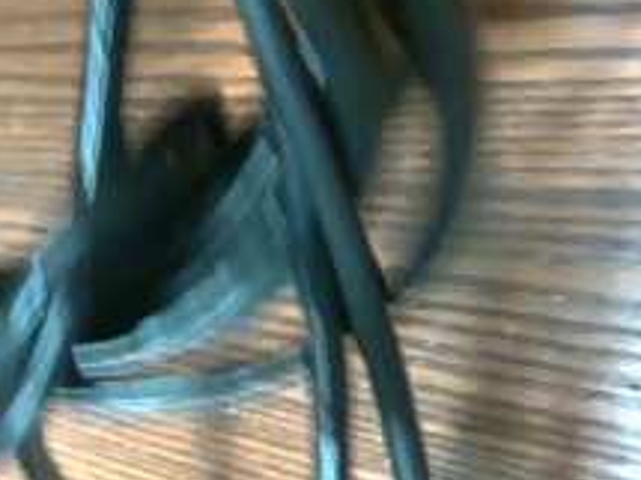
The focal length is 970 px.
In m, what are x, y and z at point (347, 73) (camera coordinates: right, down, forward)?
(0.002, -0.017, 0.098)

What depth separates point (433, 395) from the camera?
6.39 inches

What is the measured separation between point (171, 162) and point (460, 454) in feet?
0.23

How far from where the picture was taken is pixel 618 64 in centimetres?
12.8

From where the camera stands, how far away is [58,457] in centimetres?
22.7

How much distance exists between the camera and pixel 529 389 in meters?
0.15

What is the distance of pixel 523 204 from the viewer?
142 mm

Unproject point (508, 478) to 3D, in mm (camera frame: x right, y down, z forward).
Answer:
(29, 38, 161)

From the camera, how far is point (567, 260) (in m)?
0.14

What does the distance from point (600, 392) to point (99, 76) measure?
0.10m

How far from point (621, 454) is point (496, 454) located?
19 millimetres

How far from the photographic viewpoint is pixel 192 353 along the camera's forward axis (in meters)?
0.19

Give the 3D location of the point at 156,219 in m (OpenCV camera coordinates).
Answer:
(-0.021, -0.003, 0.123)

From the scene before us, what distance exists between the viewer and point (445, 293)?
15.4 cm

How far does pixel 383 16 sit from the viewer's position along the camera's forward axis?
4.34 inches
